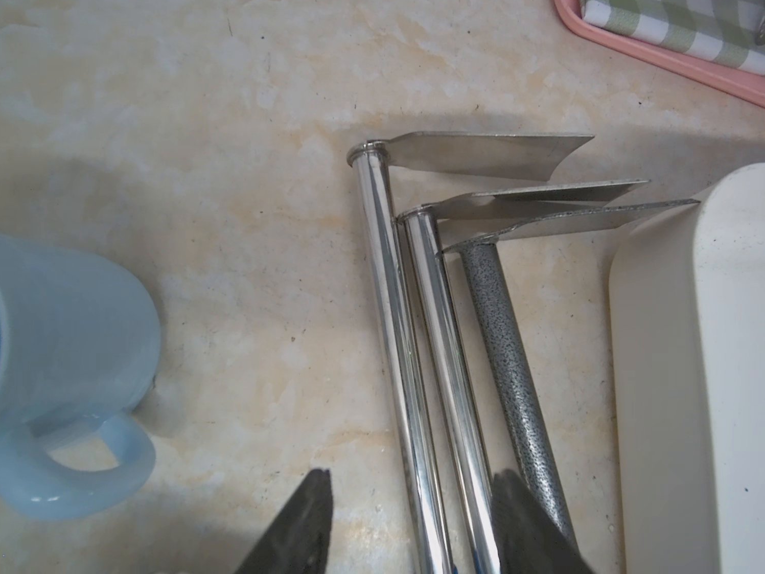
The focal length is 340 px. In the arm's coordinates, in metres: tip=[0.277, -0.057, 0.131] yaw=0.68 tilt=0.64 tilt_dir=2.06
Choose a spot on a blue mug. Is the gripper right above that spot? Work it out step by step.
Blue mug: pixel (30, 338)
Going straight down, the gripper lands at: (371, 397)
Error right in the image ≈ -0.129 m
Error up in the image ≈ 0.034 m
Image right, in the arm's axes = (cos(yaw), sin(yaw)) = (cos(0.68), sin(0.68)) = (0.778, 0.629)
Image up, in the arm's axes = (-sin(yaw), cos(yaw)) = (-0.629, 0.778)
Move = error right * image right + error up * image up = -0.129 * (0.778, 0.629) + 0.034 * (-0.629, 0.778) = (-0.122, -0.055) m
Target = tip + move = (0.277, -0.057) + (-0.122, -0.055) = (0.155, -0.112) m
Length of the move = sqrt((-0.122)^2 + (-0.055)^2) = 0.134 m
Lined up (within 0.02 m)? 0.134 >= 0.02, so no
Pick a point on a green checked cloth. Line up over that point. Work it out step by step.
Green checked cloth: pixel (637, 0)
Going straight down, the gripper lands at: (371, 397)
Error right in the image ≈ 0.193 m
Error up in the image ≈ 0.266 m
Image right, in the arm's axes = (cos(yaw), sin(yaw)) = (cos(0.68), sin(0.68)) = (0.778, 0.629)
Image up, in the arm's axes = (-sin(yaw), cos(yaw)) = (-0.629, 0.778)
Move = error right * image right + error up * image up = 0.193 * (0.778, 0.629) + 0.266 * (-0.629, 0.778) = (-0.017, 0.328) m
Target = tip + move = (0.277, -0.057) + (-0.017, 0.328) = (0.260, 0.271) m
Length of the move = sqrt((-0.017)^2 + 0.328^2) = 0.328 m
Lined up before the move (within 0.02 m)? 0.328 >= 0.02, so no
